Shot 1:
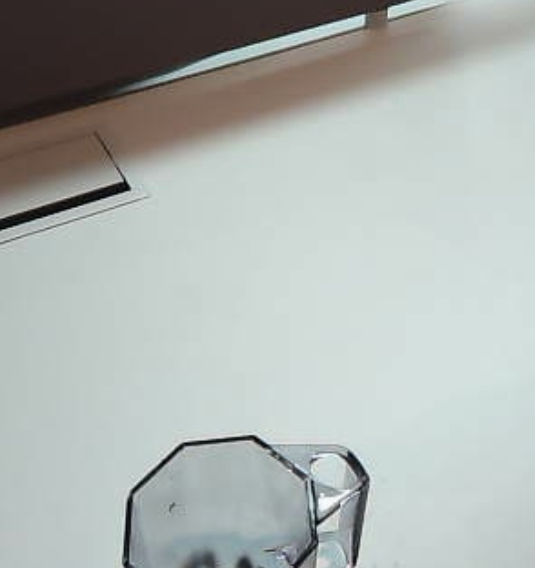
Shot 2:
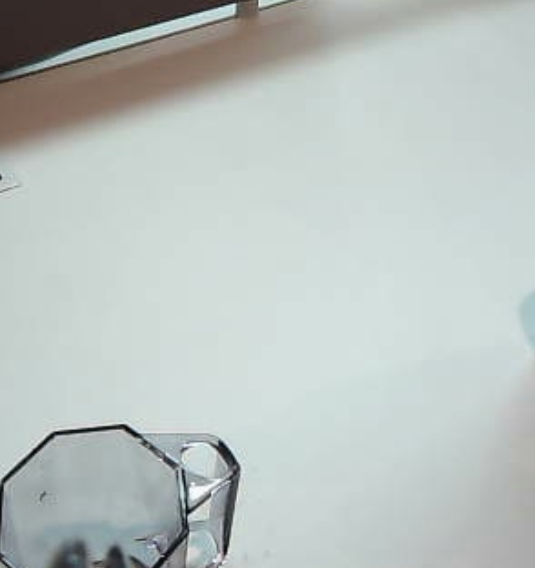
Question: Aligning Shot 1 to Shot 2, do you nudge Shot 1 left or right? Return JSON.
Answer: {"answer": "left"}

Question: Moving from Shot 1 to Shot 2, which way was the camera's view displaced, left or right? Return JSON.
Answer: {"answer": "right"}

